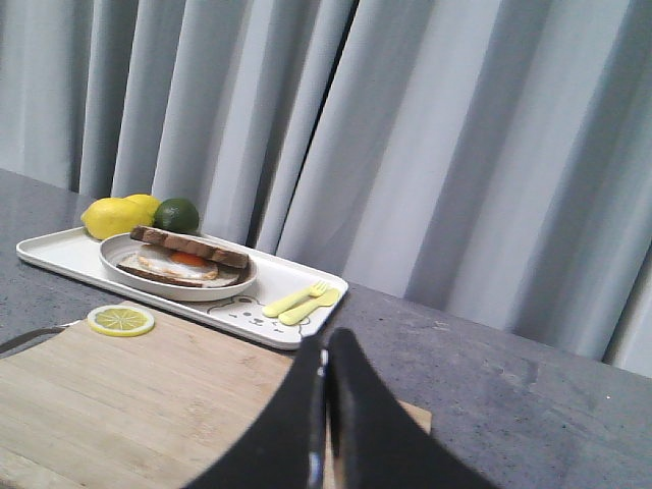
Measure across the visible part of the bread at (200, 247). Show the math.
Actual size ≈ 14.2 cm
Opposite edges: (133, 229), (247, 261)
Apparent size = √((247 - 133)² + (261 - 229)²) = 118 px
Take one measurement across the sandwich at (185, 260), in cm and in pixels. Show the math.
Actual size ≈ 13.9 cm
Opposite edges: (137, 251), (247, 273)
Apparent size = √((247 - 137)² + (273 - 251)²) = 112 px
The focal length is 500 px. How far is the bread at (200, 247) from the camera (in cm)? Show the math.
Distance from the camera = focal length × actual size / apparent size = 500 × 14.2 / 118 = 60.2 cm
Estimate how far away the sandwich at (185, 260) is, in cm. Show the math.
Distance from the camera = focal length × actual size / apparent size = 500 × 13.9 / 112 = 62.1 cm
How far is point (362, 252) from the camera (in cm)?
85.8
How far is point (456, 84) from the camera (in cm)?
73.6
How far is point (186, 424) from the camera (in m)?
0.36
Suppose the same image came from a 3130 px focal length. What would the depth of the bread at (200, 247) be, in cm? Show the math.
Distance from the camera = focal length × actual size / apparent size = 3130 × 14.2 / 118 = 376.7 cm
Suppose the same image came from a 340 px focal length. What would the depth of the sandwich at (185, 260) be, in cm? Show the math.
Distance from the camera = focal length × actual size / apparent size = 340 × 13.9 / 112 = 42.2 cm
